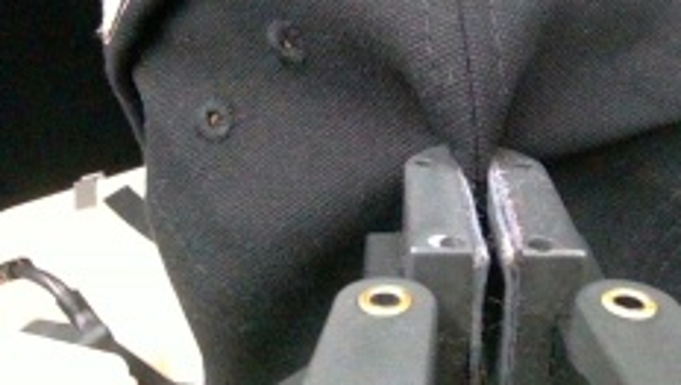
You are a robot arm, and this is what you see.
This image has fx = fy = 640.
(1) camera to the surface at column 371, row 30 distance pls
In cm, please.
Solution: 10.8 cm from the camera.
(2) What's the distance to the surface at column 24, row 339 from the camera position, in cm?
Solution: The depth is 25.7 cm.
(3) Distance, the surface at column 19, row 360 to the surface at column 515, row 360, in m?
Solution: Looks like 0.223 m.
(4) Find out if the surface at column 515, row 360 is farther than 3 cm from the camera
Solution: Yes
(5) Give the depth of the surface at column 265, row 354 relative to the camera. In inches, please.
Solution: Its depth is about 5.4 in.
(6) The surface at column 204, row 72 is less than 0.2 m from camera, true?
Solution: Yes
